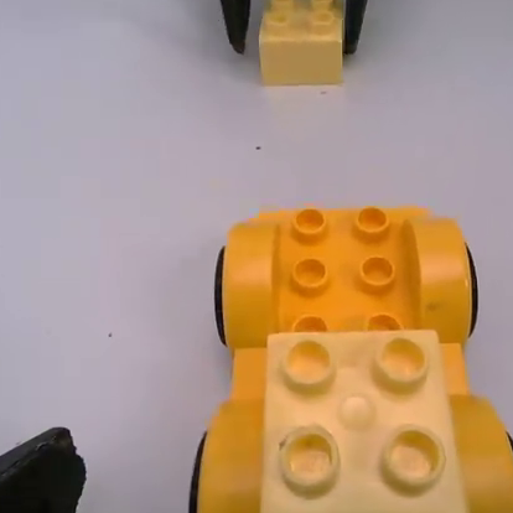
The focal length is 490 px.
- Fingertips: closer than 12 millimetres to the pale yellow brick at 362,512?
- No.
